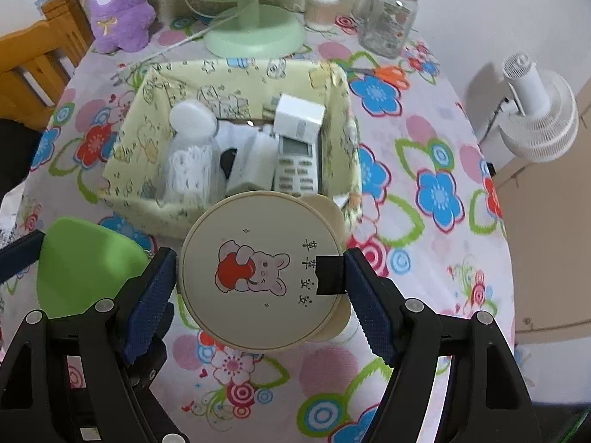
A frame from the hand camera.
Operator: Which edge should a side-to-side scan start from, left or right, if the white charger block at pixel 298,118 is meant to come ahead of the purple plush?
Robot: right
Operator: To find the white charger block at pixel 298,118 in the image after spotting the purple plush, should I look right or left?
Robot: right
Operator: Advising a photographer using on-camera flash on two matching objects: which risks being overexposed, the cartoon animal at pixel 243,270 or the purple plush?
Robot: the cartoon animal
